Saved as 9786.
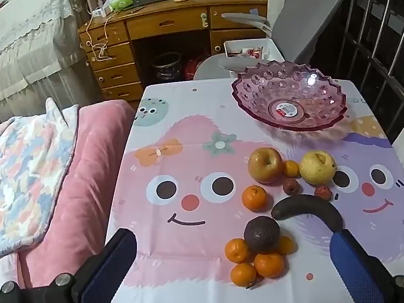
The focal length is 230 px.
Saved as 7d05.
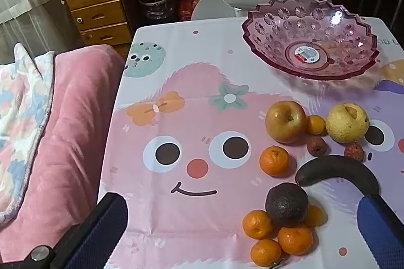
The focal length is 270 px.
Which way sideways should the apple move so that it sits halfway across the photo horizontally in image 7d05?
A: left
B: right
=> A: left
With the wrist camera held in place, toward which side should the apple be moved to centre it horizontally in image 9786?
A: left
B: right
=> A: left
